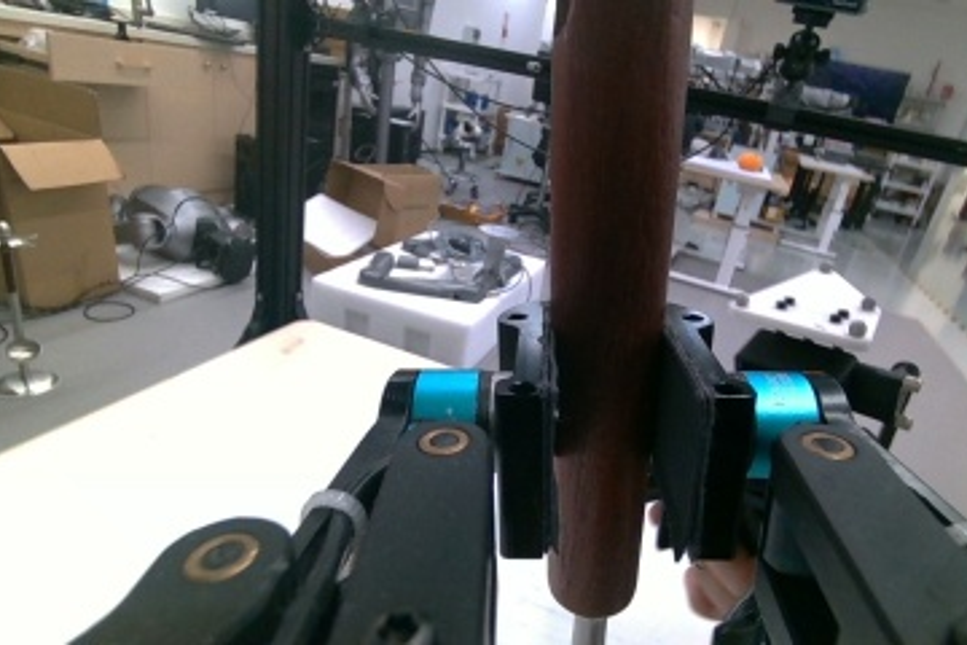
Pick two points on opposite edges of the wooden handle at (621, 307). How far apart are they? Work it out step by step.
Real span ≈ 1.8 cm
Endpoints: (553, 306), (663, 309)
Span in pixels = √((663 − 553)² + (309 − 306)²) = 110 px
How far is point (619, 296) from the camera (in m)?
0.090
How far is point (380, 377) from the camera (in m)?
0.637
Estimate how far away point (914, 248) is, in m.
5.175
